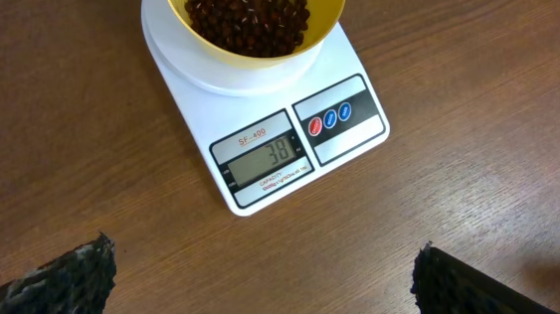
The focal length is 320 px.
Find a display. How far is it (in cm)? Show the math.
Position in the image: (273, 155)
Edge pixels: (233, 175), (291, 146)
Apparent size = √((291 − 233)² + (175 − 146)²) = 65 px
Actual size ≈ 5.1 cm
Distance from the camera = focal length × actual size / apparent size = 320 × 5.1 / 65 = 25.1 cm
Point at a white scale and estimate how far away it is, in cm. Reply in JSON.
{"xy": [283, 120], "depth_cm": 25.8}
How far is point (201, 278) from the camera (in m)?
0.251
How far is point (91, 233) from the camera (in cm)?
24.3
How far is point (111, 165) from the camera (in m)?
0.252
